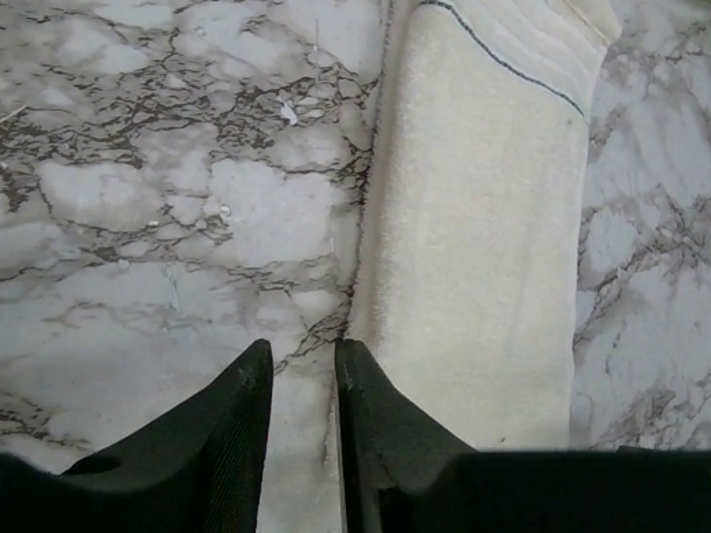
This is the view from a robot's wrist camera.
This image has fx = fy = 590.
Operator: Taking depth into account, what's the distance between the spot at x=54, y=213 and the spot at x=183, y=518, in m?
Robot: Around 0.150 meters, point to point.
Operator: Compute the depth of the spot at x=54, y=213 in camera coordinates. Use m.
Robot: Its depth is about 0.185 meters.
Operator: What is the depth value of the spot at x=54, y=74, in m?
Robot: Approximately 0.186 meters.
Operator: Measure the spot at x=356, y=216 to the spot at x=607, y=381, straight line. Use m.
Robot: roughly 0.243 meters
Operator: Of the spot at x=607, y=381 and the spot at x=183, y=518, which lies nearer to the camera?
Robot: That's the spot at x=183, y=518.
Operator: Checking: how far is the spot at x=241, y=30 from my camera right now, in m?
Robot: The depth is 0.229 meters.
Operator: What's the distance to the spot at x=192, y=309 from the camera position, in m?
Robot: Maybe 0.214 meters.
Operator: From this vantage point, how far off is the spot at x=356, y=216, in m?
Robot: It's about 0.266 meters away.
